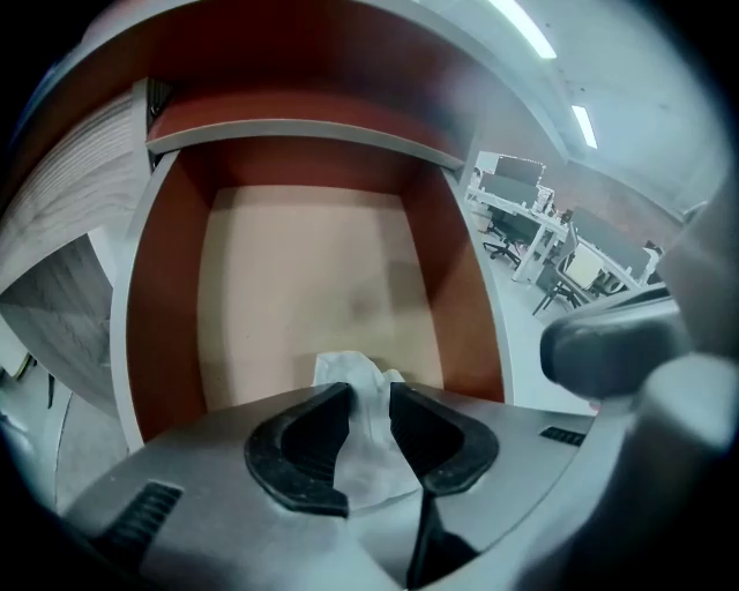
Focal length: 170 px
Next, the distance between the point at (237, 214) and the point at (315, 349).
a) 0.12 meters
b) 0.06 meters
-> a
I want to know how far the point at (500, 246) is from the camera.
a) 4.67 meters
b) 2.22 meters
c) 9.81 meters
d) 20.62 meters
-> b
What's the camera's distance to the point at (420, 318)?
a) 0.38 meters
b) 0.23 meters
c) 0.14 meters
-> c
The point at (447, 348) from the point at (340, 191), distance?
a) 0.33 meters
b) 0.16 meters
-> b
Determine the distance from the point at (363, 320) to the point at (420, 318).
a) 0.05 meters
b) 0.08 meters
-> a
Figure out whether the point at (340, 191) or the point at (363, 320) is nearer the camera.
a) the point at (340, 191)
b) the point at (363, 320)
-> b
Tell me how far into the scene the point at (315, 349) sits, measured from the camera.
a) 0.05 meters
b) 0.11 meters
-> b
